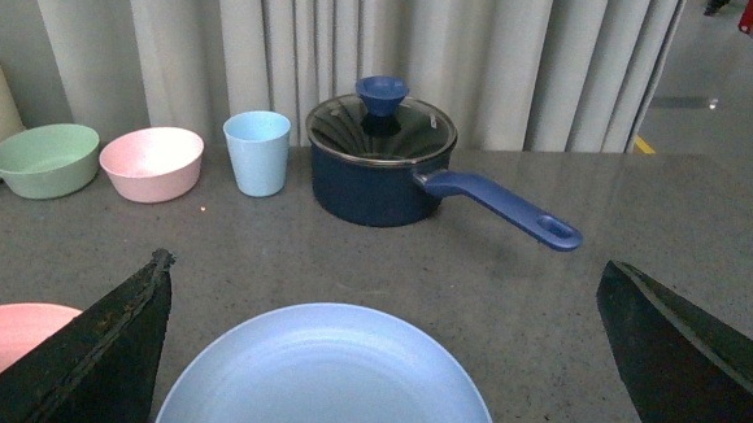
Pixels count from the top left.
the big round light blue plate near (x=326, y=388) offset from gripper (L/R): left: 1.8 cm
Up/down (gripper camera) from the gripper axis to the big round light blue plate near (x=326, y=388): down
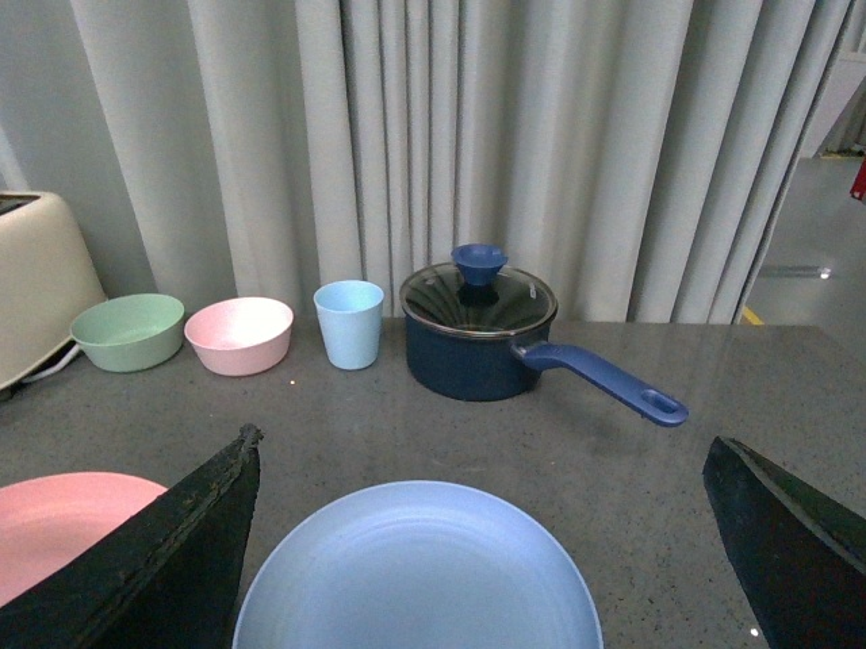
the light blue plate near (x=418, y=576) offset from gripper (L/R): left: 1.9 cm
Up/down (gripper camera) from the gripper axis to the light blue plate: down
